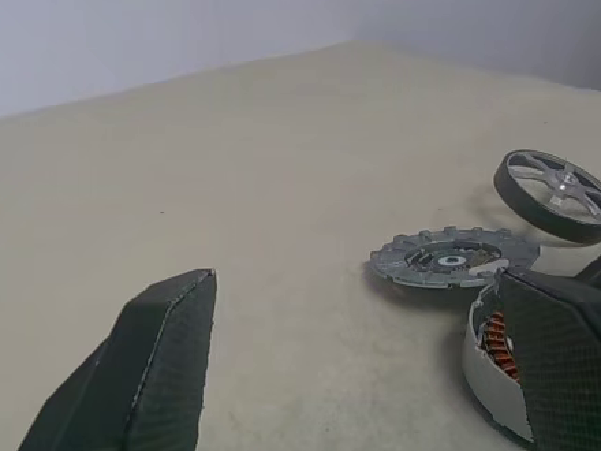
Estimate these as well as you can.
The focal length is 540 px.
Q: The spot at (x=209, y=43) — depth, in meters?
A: 0.766 m
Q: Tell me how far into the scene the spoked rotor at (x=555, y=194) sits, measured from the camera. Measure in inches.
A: 12.8 in
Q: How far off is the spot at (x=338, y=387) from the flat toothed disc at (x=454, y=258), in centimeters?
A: 10.5 cm
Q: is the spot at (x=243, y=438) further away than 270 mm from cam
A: No
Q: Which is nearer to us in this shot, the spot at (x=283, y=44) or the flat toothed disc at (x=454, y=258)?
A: The flat toothed disc at (x=454, y=258)
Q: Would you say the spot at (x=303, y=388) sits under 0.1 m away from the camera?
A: No
